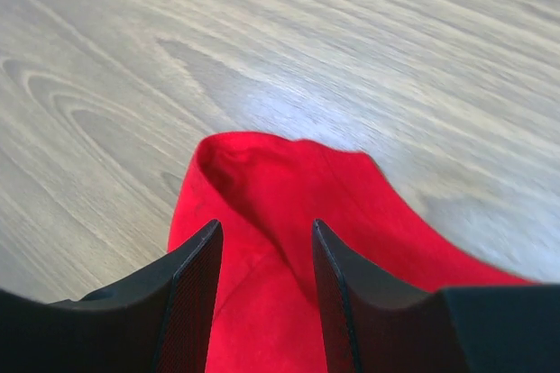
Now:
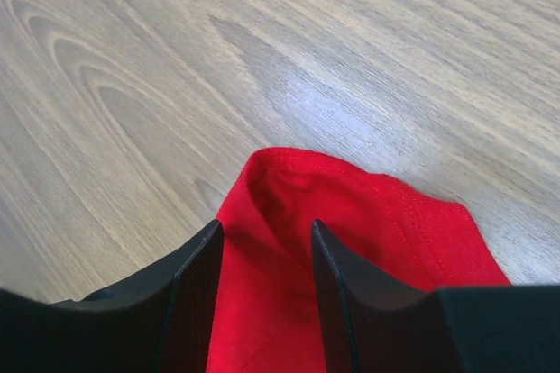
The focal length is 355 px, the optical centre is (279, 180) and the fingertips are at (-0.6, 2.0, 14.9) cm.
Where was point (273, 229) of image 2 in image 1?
[228, 200]
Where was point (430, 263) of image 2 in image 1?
[346, 200]
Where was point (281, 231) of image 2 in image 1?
[234, 200]
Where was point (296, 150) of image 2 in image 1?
[235, 132]
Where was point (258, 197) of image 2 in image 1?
[211, 176]
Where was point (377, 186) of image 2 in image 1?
[299, 149]
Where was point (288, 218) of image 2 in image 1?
[237, 188]
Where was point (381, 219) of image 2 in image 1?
[306, 174]
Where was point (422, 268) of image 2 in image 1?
[342, 206]
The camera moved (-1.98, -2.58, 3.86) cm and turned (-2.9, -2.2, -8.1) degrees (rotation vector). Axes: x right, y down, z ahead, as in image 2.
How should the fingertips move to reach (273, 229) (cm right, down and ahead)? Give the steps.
Match in image 1: (228, 200)
Lens distortion: small
Corrected for the turn = (228, 200) rotated by (2.9, 2.2, 8.1) degrees = (241, 176)
Shift in y = 176 − 229 = -53 px
Pixels from centre = 176 − 180 = -4 px
Depth = (focal length × move down − pixels from centre × move ahead) ÷ shift = (355 × (-2.58) − (-4) × 3.86) ÷ (-53) = (-915.9 − (-15.44)) ÷ (-53) = -900.46 ÷ (-53) = 17.0 cm
Right of the camera = (x − centre x) × depth ÷ focal length = (273 − 279) × 17.0 ÷ 355 = -0.3 cm
Down from the camera = (y − centre y) × depth ÷ focal length = (229 − 180) × 17.0 ÷ 355 = 2.3 cm
Offset = (right, down, depth) − fingertips = (-0.3, 2.3, 17.0) − (-0.6, 2.0, 14.9) = (0.3, 0.3, 2.1) cm
Between the fingers? no
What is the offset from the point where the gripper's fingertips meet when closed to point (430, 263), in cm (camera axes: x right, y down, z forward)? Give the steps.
Match in image 1: (346, 200)
Lens distortion: small
Corrected for the turn = (346, 200) rotated by (2.9, 2.2, 8.1) degrees = (358, 192)
Shift in x = 358 − 430 = -72 px
Pixels from centre = 358 − 279 = 79 px
Depth = (focal length × move right − pixels from centre × move ahead) ÷ shift = (355 × (-1.98) − 79 × 3.86) ÷ (-72) = (-702.9 − 304.94) ÷ (-72) = -1007.84 ÷ (-72) = 14.0 cm
Right of the camera = (x − centre x) × depth ÷ focal length = (430 − 279) × 14.0 ÷ 355 = 6.0 cm
Down from the camera = (y − centre y) × depth ÷ focal length = (263 − 180) × 14.0 ÷ 355 = 3.3 cm
Offset = (right, down, depth) − fingertips = (6.0, 3.3, 14.0) − (-0.6, 2.0, 14.9) = (6.6, 1.3, -0.9) cm
Between the fingers? no
